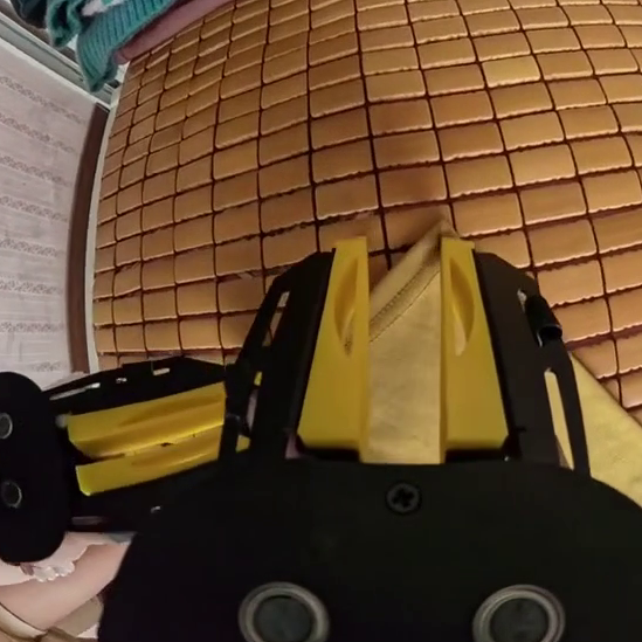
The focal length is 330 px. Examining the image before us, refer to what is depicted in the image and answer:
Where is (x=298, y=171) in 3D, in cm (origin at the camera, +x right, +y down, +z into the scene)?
(-1.5, -8.0, 16.8)

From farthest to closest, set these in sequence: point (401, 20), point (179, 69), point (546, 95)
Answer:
1. point (179, 69)
2. point (401, 20)
3. point (546, 95)

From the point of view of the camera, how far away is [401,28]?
13.6cm

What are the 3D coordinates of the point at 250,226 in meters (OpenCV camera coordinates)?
(-0.041, -0.052, 0.182)

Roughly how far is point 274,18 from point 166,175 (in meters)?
0.139

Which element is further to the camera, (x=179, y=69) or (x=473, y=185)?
(x=179, y=69)

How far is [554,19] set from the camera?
0.098 m

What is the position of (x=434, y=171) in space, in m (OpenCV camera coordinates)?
(0.053, -0.071, 0.139)

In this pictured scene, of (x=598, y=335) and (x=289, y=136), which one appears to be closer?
(x=598, y=335)

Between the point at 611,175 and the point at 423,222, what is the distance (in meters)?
0.100

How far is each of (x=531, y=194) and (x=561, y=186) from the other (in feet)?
0.055

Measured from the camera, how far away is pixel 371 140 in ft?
0.498

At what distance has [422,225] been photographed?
0.475ft

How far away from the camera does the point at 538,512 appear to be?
42mm

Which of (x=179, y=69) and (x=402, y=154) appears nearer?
(x=402, y=154)

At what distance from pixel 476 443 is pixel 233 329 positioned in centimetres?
15.9

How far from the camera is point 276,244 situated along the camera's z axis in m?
0.176

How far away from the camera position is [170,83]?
220 mm

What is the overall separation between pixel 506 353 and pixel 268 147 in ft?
0.557

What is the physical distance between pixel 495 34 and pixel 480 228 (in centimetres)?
11.9

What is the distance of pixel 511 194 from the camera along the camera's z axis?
4.97 inches

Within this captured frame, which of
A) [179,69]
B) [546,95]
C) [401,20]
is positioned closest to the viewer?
[546,95]

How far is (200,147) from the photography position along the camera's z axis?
196 millimetres
